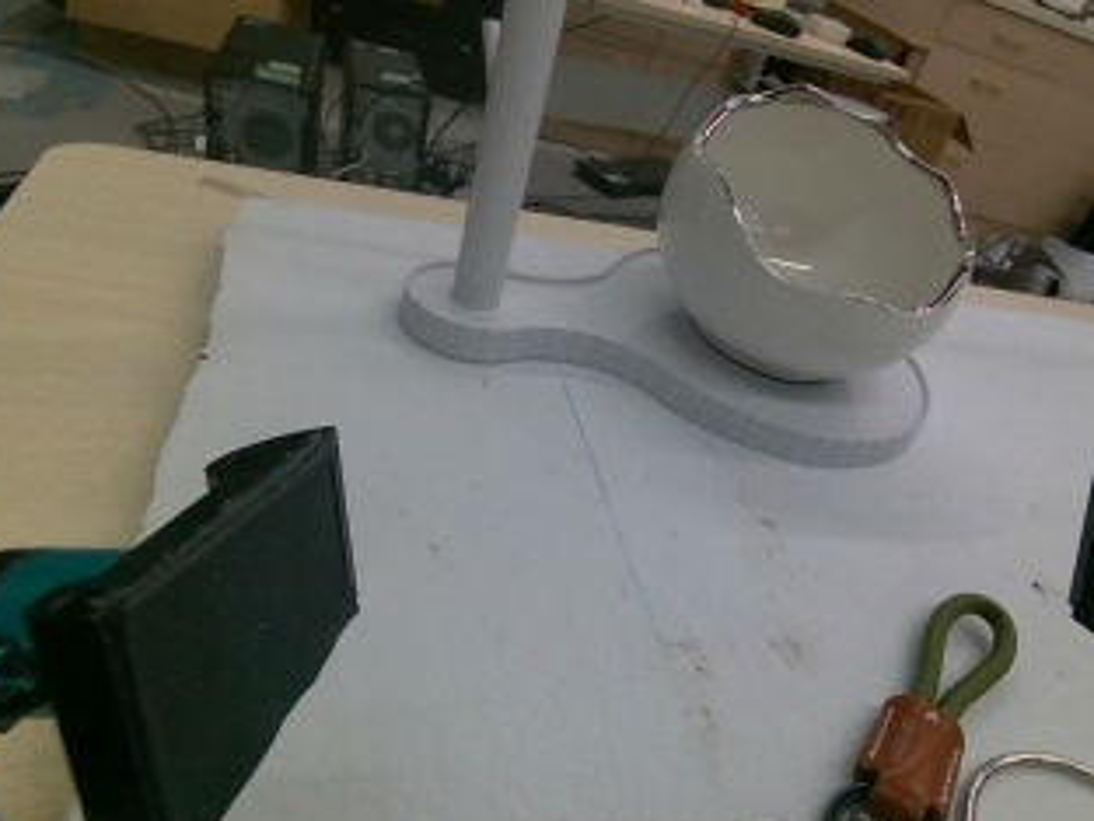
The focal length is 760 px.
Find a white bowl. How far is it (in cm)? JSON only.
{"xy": [819, 253], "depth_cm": 38.0}
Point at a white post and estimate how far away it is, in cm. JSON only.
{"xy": [519, 137], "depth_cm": 27.5}
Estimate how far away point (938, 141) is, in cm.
222.6
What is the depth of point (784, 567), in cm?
26.4
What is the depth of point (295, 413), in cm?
25.1
